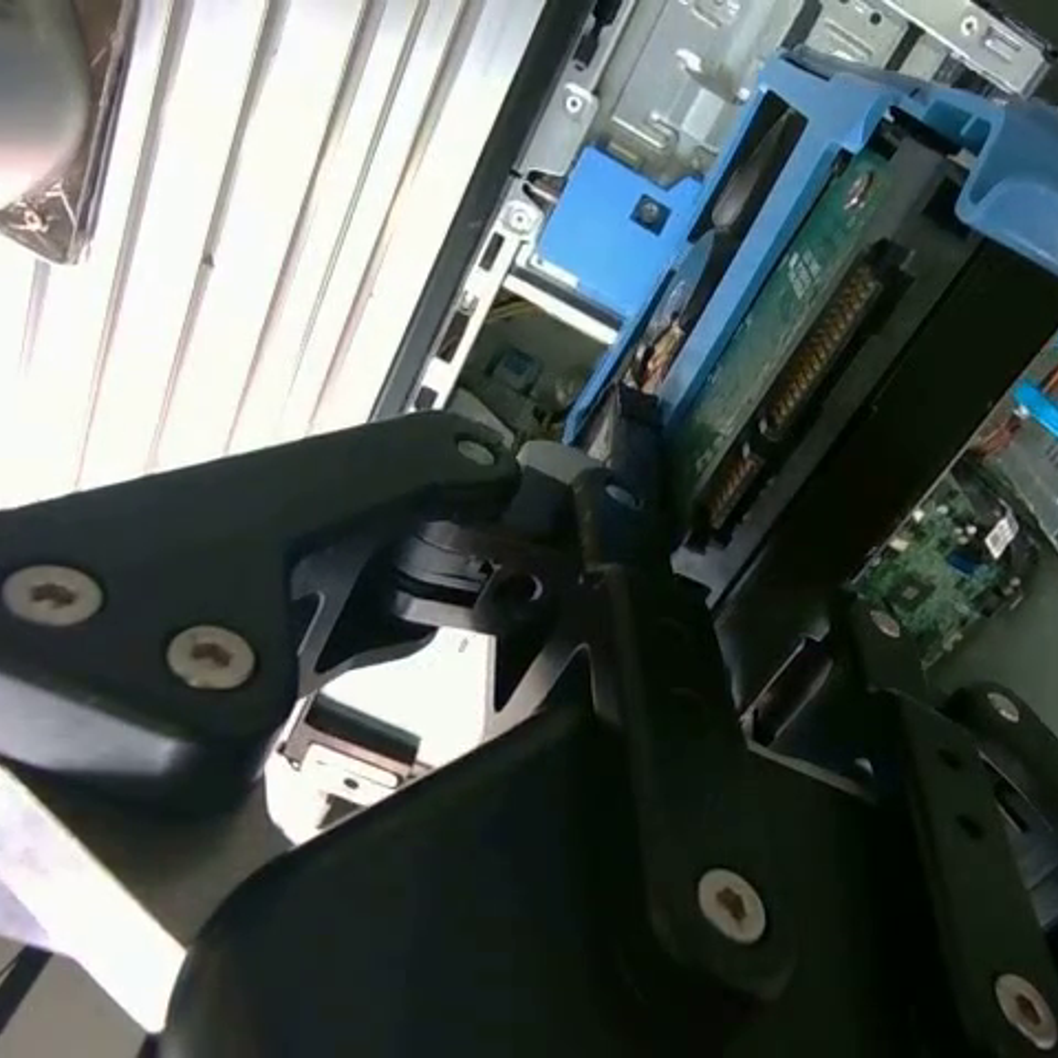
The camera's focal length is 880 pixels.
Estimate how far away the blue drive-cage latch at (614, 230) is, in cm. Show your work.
Physical size ≈ 4.2 cm
Opposite edges: (581, 293), (643, 177)
Size in the image = √((643 - 581)² + (293 - 177)²) = 132 px
Depth = focal length × physical size / size in the image = 880 × 4.2 / 132 = 28.0 cm
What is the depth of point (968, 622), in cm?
53.3
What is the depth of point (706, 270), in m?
0.176
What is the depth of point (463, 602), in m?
0.109
